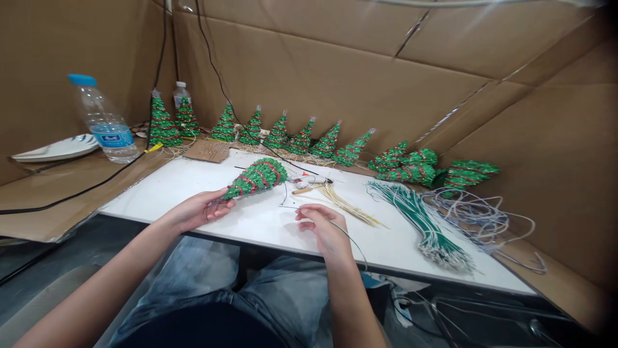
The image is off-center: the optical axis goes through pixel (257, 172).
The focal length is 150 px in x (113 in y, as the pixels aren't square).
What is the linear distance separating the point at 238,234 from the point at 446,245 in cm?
40.4

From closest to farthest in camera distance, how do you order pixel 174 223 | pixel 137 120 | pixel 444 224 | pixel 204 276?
pixel 174 223
pixel 204 276
pixel 444 224
pixel 137 120

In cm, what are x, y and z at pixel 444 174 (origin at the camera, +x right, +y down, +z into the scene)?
(71.8, 0.8, 58.6)

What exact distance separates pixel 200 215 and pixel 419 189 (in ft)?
2.468

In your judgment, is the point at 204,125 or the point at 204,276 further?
the point at 204,125

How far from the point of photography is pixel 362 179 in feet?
1.735

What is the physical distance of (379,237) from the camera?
1.056 ft

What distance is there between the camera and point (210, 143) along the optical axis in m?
0.556

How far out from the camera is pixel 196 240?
0.374 meters

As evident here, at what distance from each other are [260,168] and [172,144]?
330mm

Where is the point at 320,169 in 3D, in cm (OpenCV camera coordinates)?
(21.1, -1.5, 51.3)

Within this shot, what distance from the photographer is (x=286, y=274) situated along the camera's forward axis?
1.270 feet

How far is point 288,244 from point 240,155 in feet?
1.286

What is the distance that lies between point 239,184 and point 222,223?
0.099 m

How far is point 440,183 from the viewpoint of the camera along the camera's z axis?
0.595 metres

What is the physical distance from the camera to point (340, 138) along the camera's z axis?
26.46 inches

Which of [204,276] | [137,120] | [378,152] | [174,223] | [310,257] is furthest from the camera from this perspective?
[378,152]

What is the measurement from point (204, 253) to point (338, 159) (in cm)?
61.4

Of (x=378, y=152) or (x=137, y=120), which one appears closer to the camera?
(x=137, y=120)

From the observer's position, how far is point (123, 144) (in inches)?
13.39

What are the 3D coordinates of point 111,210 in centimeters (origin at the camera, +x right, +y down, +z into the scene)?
(-25.8, 8.7, 26.9)

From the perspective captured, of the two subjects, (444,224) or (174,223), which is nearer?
(174,223)

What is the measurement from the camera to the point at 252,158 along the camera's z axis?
543mm
